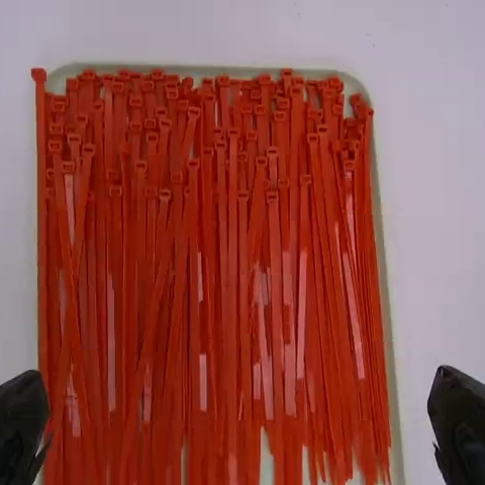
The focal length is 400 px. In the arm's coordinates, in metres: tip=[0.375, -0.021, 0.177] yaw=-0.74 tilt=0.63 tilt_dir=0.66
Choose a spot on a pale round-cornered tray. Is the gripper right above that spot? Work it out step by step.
Pale round-cornered tray: at (209, 68)
Where the gripper would land: (205, 338)
Error right in the image: about 0.000 m
Error up in the image: about 0.208 m
Image right, in the arm's axes = (cos(yaw), sin(yaw)) = (cos(-0.74), sin(-0.74)) = (0.738, -0.674)
Image up, in the arm's axes = (-sin(yaw), cos(yaw)) = (0.674, 0.738)
Move = error right * image right + error up * image up = 0.000 * (0.738, -0.674) + 0.208 * (0.674, 0.738) = (0.140, 0.154) m
Goal = tip + move = (0.375, -0.021) + (0.140, 0.154) = (0.515, 0.133) m
Length of the move = sqrt(0.140^2 + 0.154^2) = 0.208 m
Lined up (within 0.02 m)? 0.208 >= 0.02, so no
